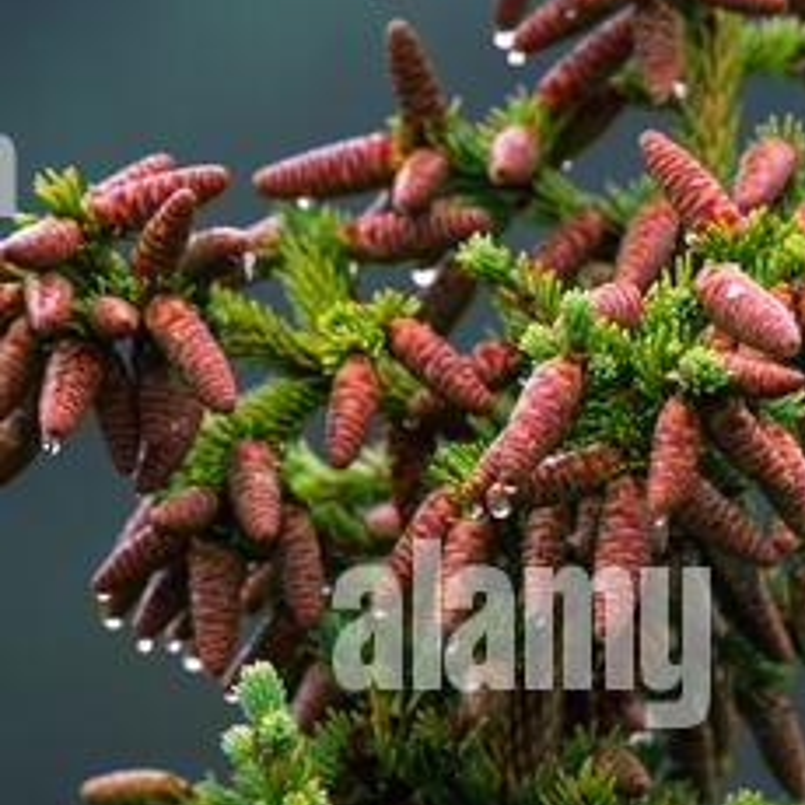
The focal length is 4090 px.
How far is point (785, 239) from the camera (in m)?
1.21
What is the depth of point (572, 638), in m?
1.24
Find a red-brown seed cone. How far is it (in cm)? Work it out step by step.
Location: (621, 558)
Edges: (610, 638), (628, 477)
Size in pixels = √((628 - 610)² + (638 - 477)²) = 162 px
Actual size ≈ 4.7 cm
Distance from the camera = focal length × actual size / size in pixels = 4090 × 4.7 / 162 = 118.7 cm
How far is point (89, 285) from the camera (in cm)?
123.3
